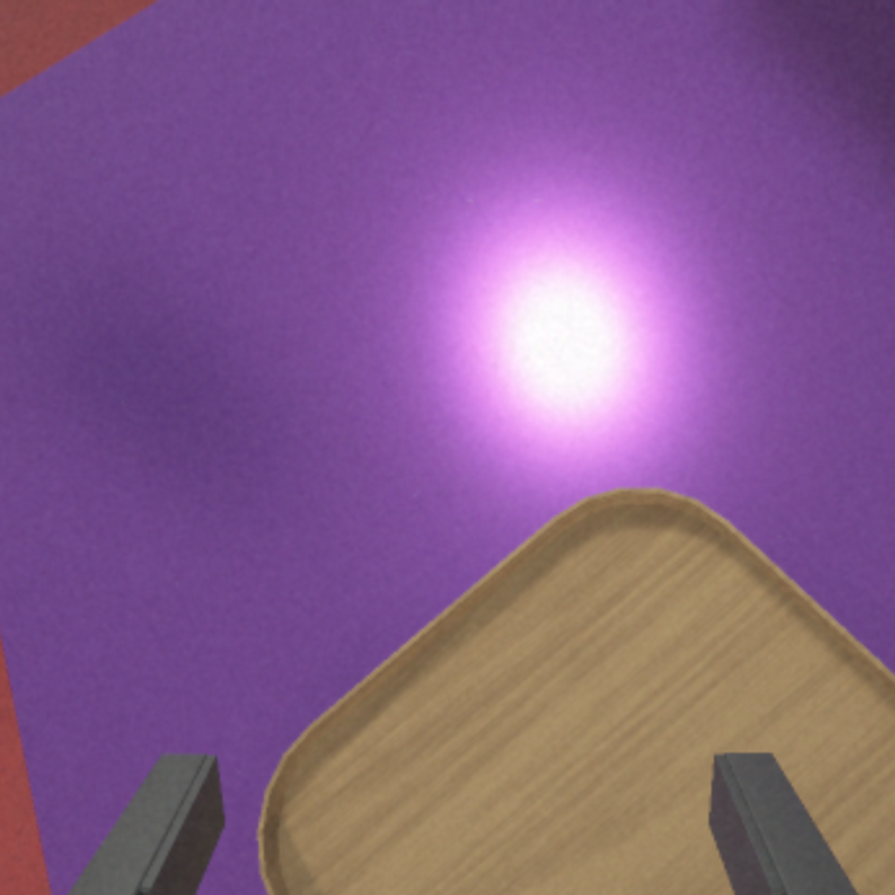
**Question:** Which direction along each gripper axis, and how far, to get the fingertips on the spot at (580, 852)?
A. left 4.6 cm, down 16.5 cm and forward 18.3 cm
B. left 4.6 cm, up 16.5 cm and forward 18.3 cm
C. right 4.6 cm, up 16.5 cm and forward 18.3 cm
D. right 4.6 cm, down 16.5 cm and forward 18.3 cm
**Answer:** D.

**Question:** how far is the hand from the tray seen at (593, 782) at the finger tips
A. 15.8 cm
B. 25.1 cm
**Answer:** B.

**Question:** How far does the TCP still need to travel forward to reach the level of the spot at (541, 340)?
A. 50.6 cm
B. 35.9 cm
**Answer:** B.

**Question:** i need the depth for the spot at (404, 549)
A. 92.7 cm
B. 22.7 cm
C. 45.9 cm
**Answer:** C.

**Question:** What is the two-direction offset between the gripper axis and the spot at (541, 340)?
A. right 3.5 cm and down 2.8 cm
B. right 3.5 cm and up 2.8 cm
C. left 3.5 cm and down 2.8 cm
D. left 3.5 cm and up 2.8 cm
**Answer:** B.

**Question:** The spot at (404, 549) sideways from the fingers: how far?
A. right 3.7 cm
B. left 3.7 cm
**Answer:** B.

